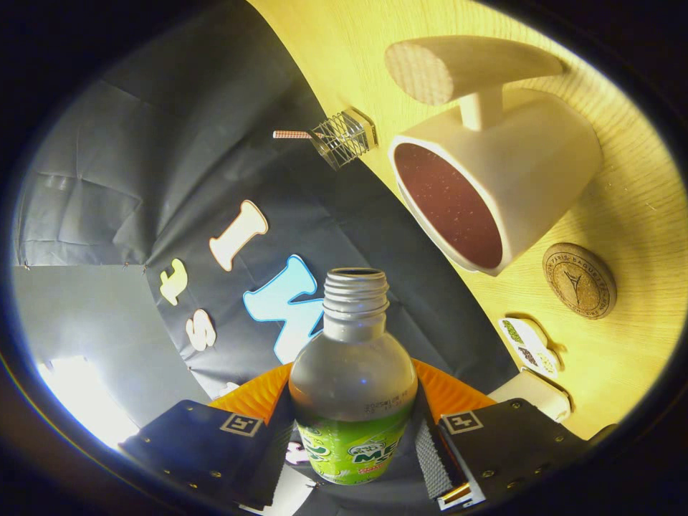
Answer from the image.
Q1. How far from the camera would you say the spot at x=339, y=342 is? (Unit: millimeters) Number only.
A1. 97

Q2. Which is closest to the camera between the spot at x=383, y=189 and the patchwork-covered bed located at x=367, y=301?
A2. No patchwork-covered bed in this image.

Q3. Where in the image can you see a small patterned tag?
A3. x=527, y=346

